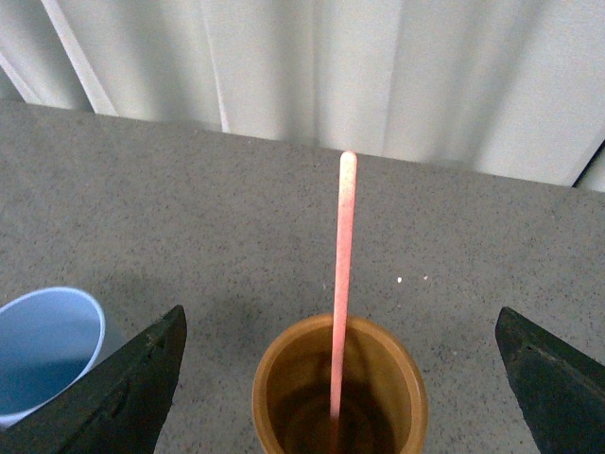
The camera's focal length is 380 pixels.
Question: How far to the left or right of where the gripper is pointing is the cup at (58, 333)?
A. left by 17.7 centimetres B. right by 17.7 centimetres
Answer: A

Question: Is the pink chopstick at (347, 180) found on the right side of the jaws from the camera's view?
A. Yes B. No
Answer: A

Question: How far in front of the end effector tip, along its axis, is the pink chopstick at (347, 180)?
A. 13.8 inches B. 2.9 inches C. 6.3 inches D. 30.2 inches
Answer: B

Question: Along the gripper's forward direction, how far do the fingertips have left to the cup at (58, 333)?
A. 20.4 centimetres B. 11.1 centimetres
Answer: B

